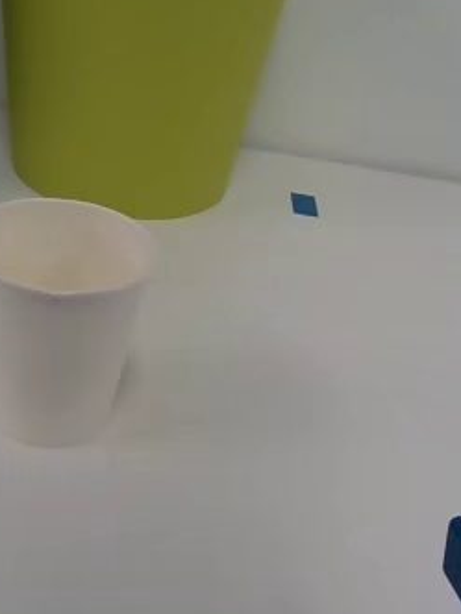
### what is distance of pixel 343,221 to the camera
0.541 metres

### Depth estimate for pixel 213,426, please.
0.325 metres

### Judging from the image, how far is pixel 430,274 from pixel 304,444?
0.212 metres

### I'd like the distance from the camera to pixel 308,267.
0.472 metres

